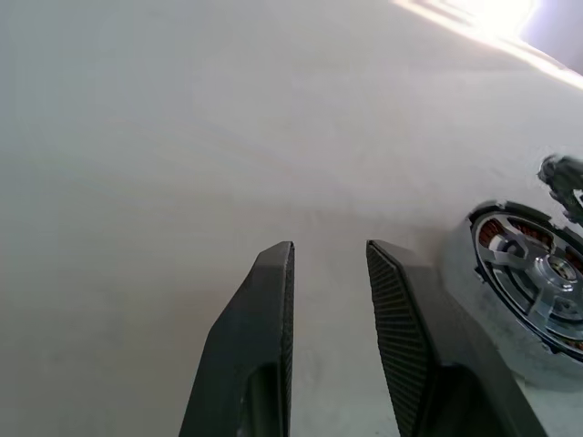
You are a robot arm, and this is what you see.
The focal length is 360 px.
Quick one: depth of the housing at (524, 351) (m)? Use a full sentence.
Along the camera's viewing axis, the housing at (524, 351) is 0.150 m out.
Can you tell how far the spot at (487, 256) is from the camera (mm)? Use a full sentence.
In camera coordinates, the spot at (487, 256) has a depth of 169 mm.
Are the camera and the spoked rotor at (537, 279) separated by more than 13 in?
No
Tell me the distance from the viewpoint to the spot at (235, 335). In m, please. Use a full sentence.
The distance between the lens and the spot at (235, 335) is 0.064 m.
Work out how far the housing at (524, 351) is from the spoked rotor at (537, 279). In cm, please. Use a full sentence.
The segment joining the housing at (524, 351) and the spoked rotor at (537, 279) has a length of 3.6 cm.
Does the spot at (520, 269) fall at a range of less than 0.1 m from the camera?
No
